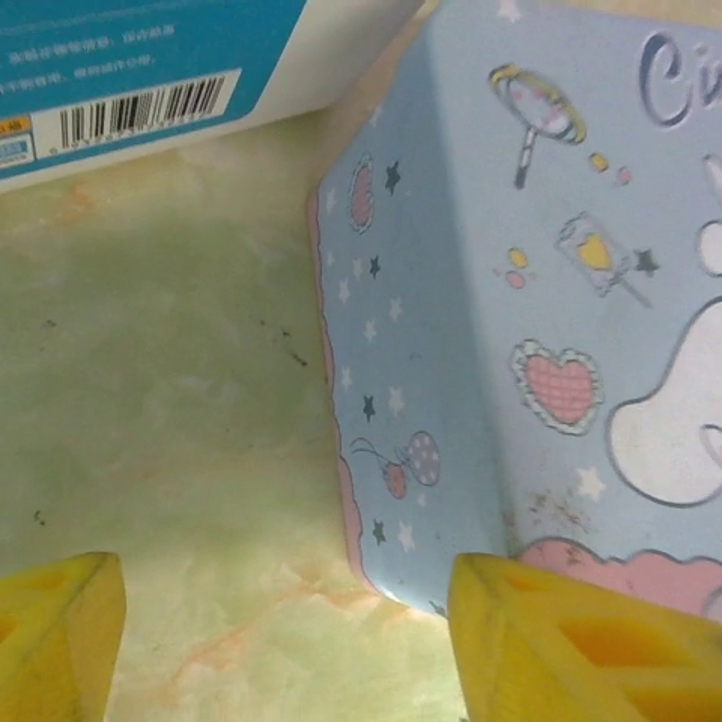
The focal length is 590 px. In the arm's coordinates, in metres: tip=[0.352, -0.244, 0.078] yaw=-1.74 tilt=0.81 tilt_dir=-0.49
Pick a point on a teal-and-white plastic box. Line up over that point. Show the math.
Teal-and-white plastic box: at (24, 77)
Where the gripper would land: (210, 531)
Error right in the picture ≈ -0.049 m
Error up in the picture ≈ 0.080 m
Picture right, in the arm's axes = (cos(yaw), sin(yaw)) = (cos(-1.74), sin(-1.74)) = (-0.168, -0.986)
Picture up, in the arm's axes = (-sin(yaw), cos(yaw)) = (0.986, -0.168)
Move = error right · picture right + error up · picture up = -0.049 · (-0.168, -0.986) + 0.080 · (0.986, -0.168) = (0.087, 0.035) m
Target = tip + move = (0.352, -0.244) + (0.087, 0.035) = (0.439, -0.209) m
Distance to move = √(0.087² + 0.035²) = 0.094 m
Lined up already (within 0.02 m)? 0.094 ≥ 0.02, so no
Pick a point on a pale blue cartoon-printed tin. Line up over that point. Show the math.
Pale blue cartoon-printed tin: at (519, 301)
Where the gripper would land: (210, 531)
Error right in the picture ≈ 0.038 m
Error up in the picture ≈ 0.042 m
Picture right, in the arm's axes = (cos(yaw), sin(yaw)) = (cos(-1.74), sin(-1.74)) = (-0.168, -0.986)
Picture up, in the arm's axes = (-sin(yaw), cos(yaw)) = (0.986, -0.168)
Move = error right · picture right + error up · picture up = 0.038 · (-0.168, -0.986) + 0.042 · (0.986, -0.168) = (0.035, -0.045) m
Target = tip + move = (0.352, -0.244) + (0.035, -0.045) = (0.387, -0.289) m
Distance to move = √(0.035² + (-0.045)²) = 0.057 m
Lined up already (within 0.02 m)? 0.057 ≥ 0.02, so no
